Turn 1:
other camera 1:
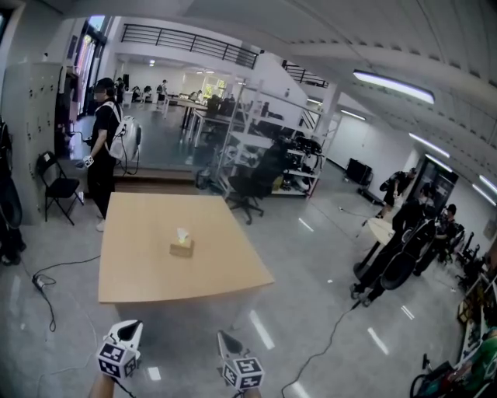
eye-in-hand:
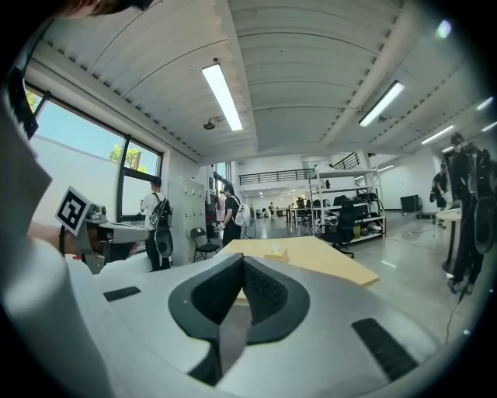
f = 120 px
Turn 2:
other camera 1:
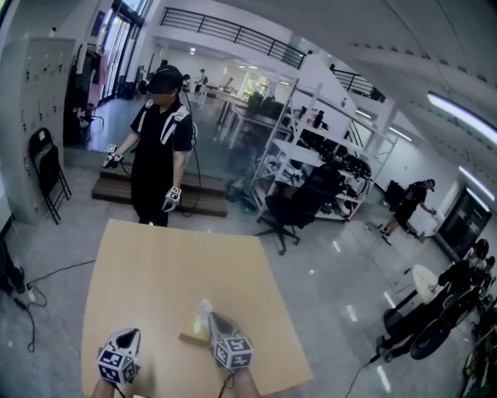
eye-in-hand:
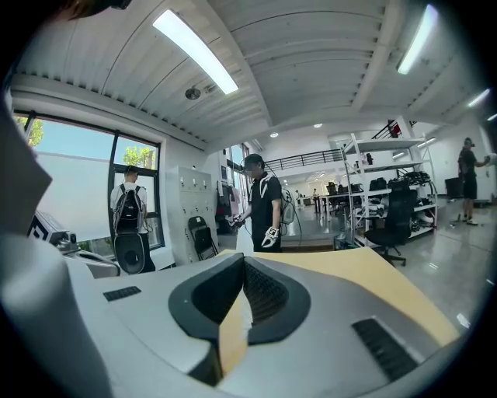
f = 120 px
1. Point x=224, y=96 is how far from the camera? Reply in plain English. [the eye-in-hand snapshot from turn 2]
Point x=224, y=96 is at a depth of 1.5 metres.
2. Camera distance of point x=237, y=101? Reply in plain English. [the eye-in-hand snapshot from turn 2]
Along the camera's viewing axis, point x=237, y=101 is 1.7 metres out.
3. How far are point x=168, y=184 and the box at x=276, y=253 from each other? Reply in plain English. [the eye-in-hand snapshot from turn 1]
Measured in 3D, the distance from point x=168, y=184 to the box at x=276, y=253 is 2.4 metres.
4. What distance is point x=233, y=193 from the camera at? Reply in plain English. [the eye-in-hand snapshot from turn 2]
Point x=233, y=193 appears at a camera distance of 3.4 metres.
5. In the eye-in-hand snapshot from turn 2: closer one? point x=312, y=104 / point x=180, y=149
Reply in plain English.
In the depth comparison of point x=312, y=104 and point x=180, y=149, the closer one is point x=312, y=104.
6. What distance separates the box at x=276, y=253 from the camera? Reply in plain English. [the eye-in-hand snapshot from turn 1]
The estimated depth of the box at x=276, y=253 from the camera is 0.7 metres.
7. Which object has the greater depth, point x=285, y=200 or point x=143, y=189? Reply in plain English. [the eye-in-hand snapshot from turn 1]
Depth comparison of point x=285, y=200 and point x=143, y=189: the farther is point x=285, y=200.
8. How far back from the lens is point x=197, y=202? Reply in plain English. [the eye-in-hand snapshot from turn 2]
Relative to the camera, point x=197, y=202 sits at a depth of 2.0 metres.
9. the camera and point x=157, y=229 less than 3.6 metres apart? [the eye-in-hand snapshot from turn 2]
Yes
